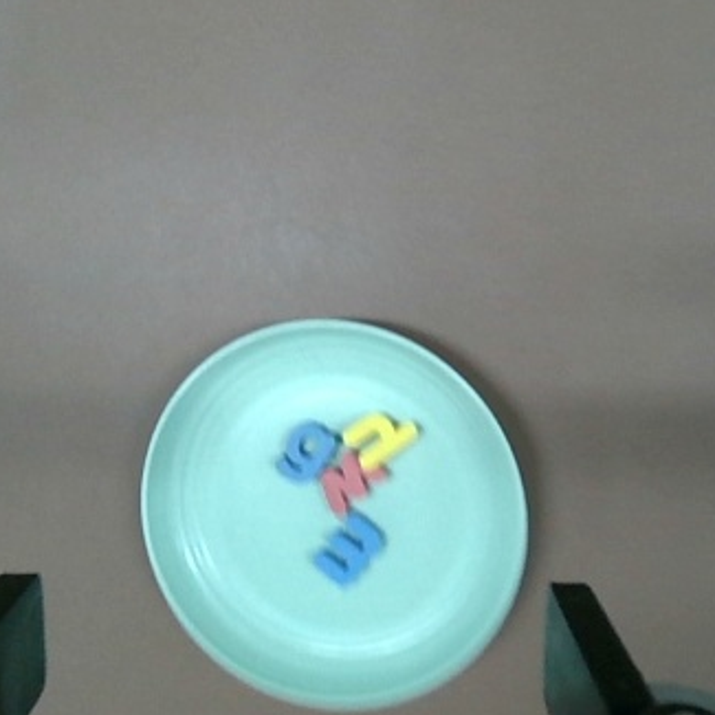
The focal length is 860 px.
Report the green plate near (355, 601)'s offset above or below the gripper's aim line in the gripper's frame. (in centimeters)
12.3 down
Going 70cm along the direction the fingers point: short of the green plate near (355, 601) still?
No.
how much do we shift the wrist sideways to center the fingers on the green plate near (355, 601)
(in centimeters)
1.3 right
